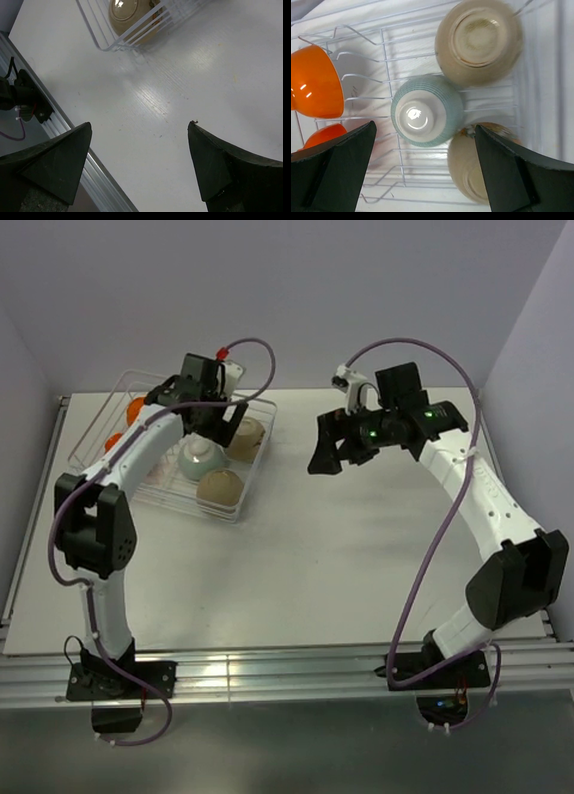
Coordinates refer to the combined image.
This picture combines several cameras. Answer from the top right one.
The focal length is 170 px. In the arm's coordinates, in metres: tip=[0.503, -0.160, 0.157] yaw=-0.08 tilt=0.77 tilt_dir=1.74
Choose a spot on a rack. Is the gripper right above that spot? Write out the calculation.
Rack: pixel (384, 57)
Going straight down, the gripper lands at: (440, 114)
Offset right in the image ≈ -0.112 m
Offset up in the image ≈ 0.080 m
Image right, in the arm's axes = (cos(yaw), sin(yaw)) = (cos(-0.08), sin(-0.08)) = (0.997, -0.080)
Image up, in the arm's axes = (-sin(yaw), cos(yaw)) = (0.080, 0.997)
Move = offset right × image right + offset up × image up = -0.112 × (0.997, -0.080) + 0.080 × (0.080, 0.997) = (-0.105, 0.089) m
Goal = tip + move = (0.503, -0.160) + (-0.105, 0.089) = (0.398, -0.071) m
Length of the move = √((-0.105)² + 0.089²) = 0.138 m
Lined up (within 0.02 m)? 0.138 ≥ 0.02, so no
